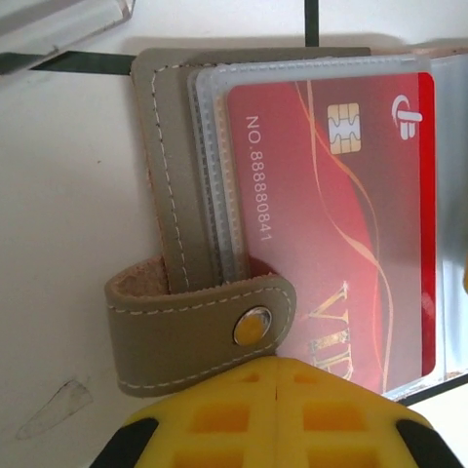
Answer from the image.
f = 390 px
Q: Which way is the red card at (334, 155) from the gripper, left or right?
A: Right.
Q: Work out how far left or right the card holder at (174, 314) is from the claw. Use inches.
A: 0.8 in to the left, roughly.
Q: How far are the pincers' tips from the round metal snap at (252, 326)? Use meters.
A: About 0.021 m from the round metal snap at (252, 326).
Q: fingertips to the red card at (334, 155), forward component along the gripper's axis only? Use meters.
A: I'd say 0.019 m.
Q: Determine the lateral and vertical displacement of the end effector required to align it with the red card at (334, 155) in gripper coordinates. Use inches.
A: To line the gripper up with the red card at (334, 155) in its own frame, it should move 0.5 in to the right and 2.0 in up.
